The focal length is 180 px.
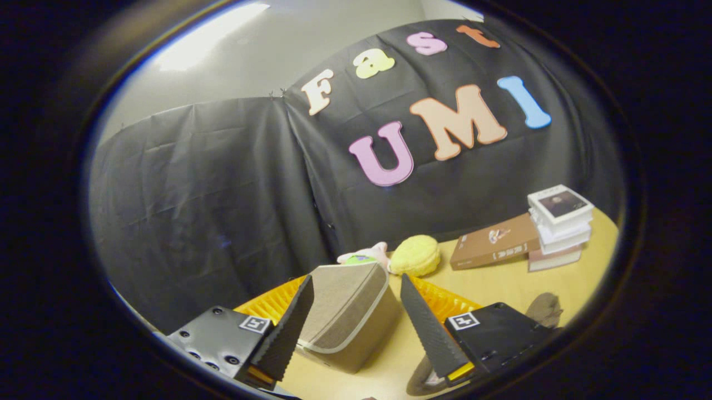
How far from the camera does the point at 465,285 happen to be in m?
0.360

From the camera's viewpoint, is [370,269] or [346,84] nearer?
[370,269]

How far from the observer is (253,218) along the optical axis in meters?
0.798

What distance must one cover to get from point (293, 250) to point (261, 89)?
146.8cm

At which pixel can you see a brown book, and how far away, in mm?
[494, 242], 394 mm

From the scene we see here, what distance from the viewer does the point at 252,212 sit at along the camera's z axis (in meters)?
0.800

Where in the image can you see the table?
(517,286)

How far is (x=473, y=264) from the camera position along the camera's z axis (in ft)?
1.319

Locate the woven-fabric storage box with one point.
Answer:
(348, 310)

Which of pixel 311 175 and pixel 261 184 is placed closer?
pixel 261 184

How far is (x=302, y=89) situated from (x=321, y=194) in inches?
35.86

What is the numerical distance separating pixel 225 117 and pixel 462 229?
1.509 metres

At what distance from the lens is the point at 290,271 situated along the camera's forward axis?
83.6 cm

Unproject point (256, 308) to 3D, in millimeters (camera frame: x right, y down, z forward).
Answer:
(-63, 71, 81)

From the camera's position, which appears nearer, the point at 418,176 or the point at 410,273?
the point at 410,273

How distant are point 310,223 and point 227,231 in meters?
0.457

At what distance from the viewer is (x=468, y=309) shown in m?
0.077

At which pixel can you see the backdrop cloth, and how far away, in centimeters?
(211, 200), 66.2 centimeters

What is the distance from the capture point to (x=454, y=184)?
0.703 meters

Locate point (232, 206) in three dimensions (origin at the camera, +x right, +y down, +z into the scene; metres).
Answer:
(-0.620, -0.004, 0.735)

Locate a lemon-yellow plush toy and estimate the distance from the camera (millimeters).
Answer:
(415, 255), 485 millimeters

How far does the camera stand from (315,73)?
35.55 inches
